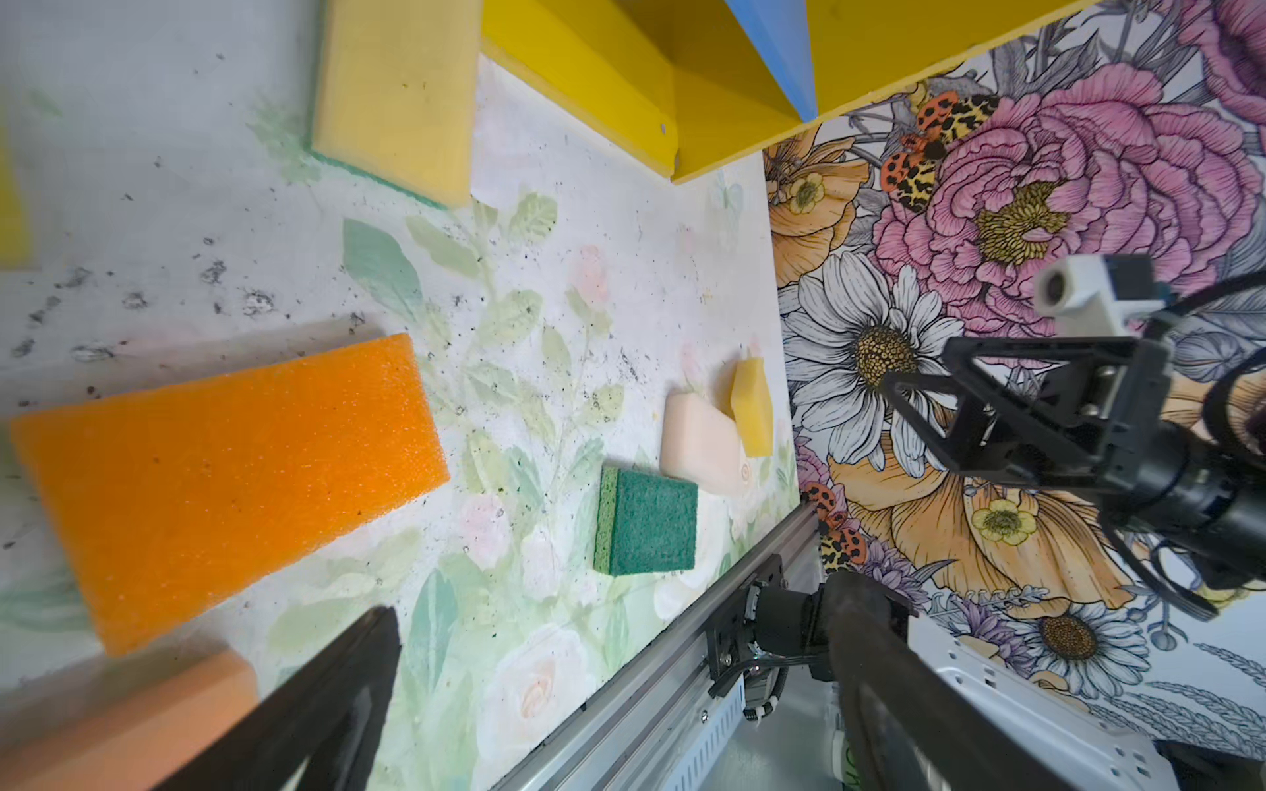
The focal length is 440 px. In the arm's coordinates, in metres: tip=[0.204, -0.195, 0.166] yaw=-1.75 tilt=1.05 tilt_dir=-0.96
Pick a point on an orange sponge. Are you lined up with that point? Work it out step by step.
Orange sponge: at (195, 482)
Where the gripper would land, going straight down: (328, 560)
Gap right in the picture ≈ -0.049 m
Gap up in the picture ≈ 0.031 m
Picture right, in the arm's axes = (cos(yaw), sin(yaw)) = (cos(-1.75), sin(-1.75)) = (-0.178, -0.984)
Picture up, in the arm's axes = (-sin(yaw), cos(yaw)) = (0.984, -0.178)
Move = gap right * picture right + gap up * picture up = -0.049 * (-0.178, -0.984) + 0.031 * (0.984, -0.178) = (0.039, 0.043) m
Goal = tip + move = (0.204, -0.195) + (0.039, 0.043) = (0.243, -0.152) m
Distance to move = sqrt(0.039^2 + 0.043^2) = 0.058 m
Lined up (within 0.02 m)? 0.058 >= 0.02, so no
